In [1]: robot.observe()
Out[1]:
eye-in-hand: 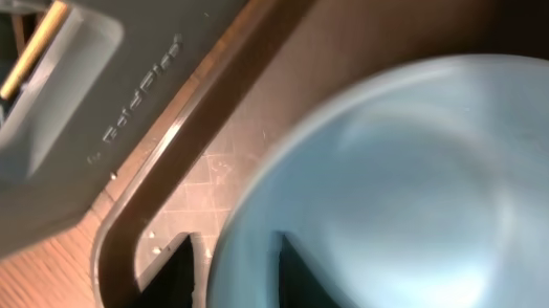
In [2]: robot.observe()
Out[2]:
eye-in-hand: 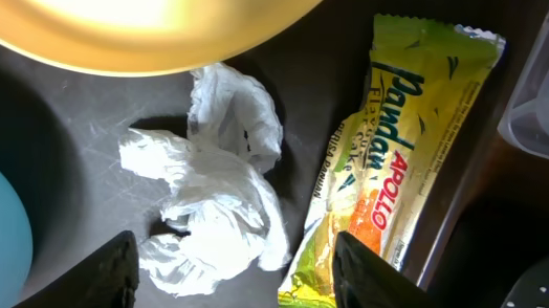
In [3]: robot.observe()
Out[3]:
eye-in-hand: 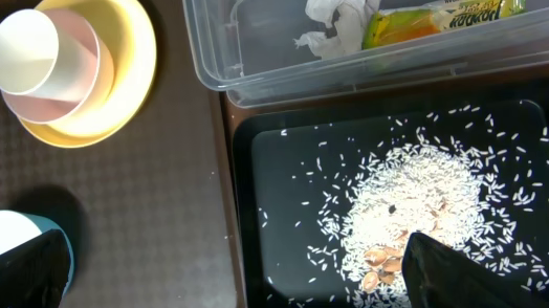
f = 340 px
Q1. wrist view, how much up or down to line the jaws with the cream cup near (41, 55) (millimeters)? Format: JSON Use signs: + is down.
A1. {"down_mm": -14}

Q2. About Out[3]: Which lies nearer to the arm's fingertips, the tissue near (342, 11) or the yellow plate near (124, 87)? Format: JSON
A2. {"answer": "tissue"}

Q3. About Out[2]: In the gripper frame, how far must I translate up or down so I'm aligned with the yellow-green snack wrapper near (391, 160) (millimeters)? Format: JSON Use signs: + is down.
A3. {"down_mm": -10}

